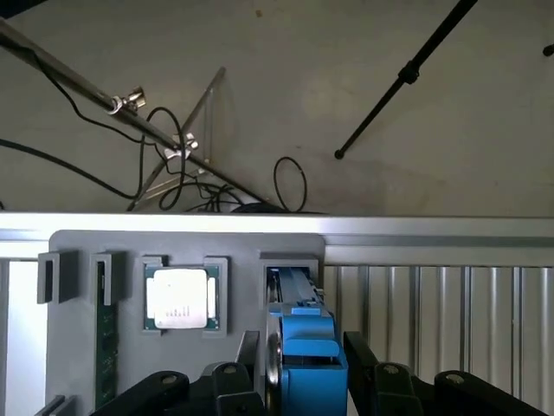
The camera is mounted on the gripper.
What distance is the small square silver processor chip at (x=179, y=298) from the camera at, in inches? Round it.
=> 9 in
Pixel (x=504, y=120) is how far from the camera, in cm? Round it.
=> 109 cm
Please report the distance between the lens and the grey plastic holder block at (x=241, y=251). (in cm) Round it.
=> 25 cm
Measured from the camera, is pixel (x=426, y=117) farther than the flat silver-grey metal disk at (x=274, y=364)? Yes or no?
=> Yes
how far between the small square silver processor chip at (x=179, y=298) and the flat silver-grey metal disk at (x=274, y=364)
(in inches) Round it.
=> 6 in
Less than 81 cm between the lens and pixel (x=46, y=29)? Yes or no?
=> No
